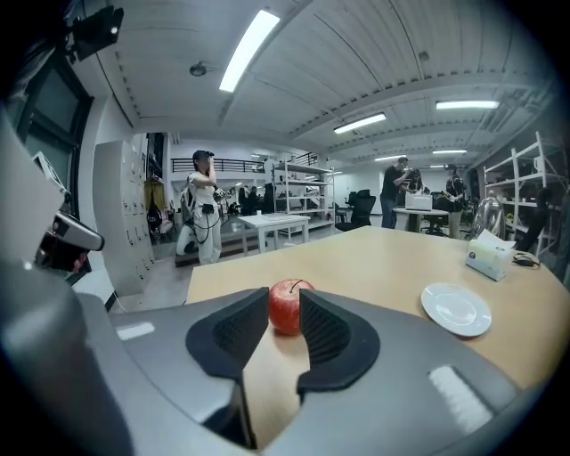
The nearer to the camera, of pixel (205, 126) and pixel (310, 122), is pixel (205, 126).
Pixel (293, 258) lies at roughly 0.44 m from the camera.
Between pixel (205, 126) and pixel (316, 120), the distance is 2.51 m.
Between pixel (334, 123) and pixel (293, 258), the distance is 3.71 m.
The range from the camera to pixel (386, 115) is 2.10 m.
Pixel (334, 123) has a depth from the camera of 2.80 m.
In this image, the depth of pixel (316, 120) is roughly 2.65 m.
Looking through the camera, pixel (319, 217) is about 4.80 m away.
